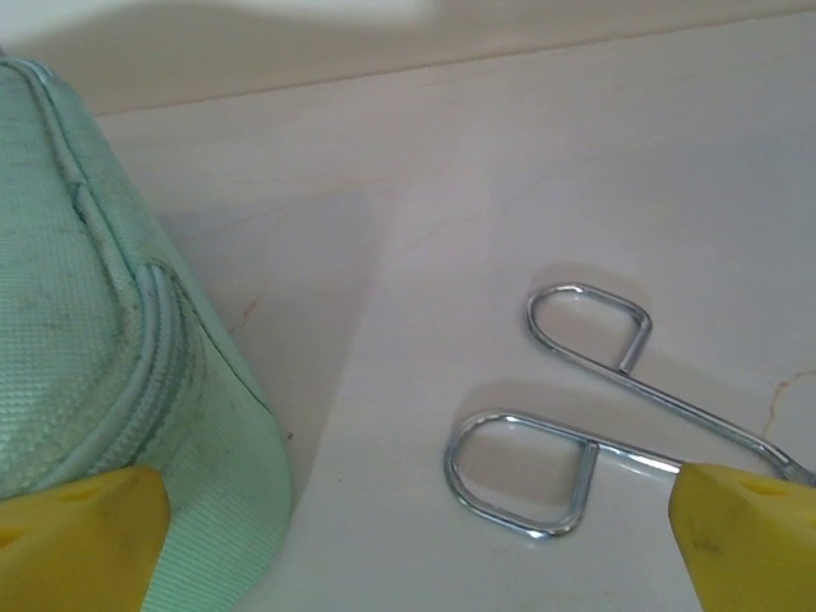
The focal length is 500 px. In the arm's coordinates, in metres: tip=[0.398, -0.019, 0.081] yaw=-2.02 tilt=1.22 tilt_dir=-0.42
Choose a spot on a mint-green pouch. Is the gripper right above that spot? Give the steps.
Mint-green pouch: pixel (77, 319)
Going straight down, the gripper lands at: (442, 591)
Offset right in the picture ≈ -0.071 m
Offset up in the picture ≈ 0.031 m
Picture right, in the arm's axes = (cos(yaw), sin(yaw)) = (cos(-2.02), sin(-2.02)) = (-0.434, -0.901)
Picture up, in the arm's axes = (-sin(yaw), cos(yaw)) = (0.901, -0.434)
Move = offset right × picture right + offset up × picture up = -0.071 × (-0.434, -0.901) + 0.031 × (0.901, -0.434) = (0.059, 0.051) m
Target = tip + move = (0.398, -0.019) + (0.059, 0.051) = (0.457, 0.032) m
Distance to move = √(0.059² + 0.051²) = 0.078 m
Lined up (within 0.02 m)? 0.078 ≥ 0.02, so no
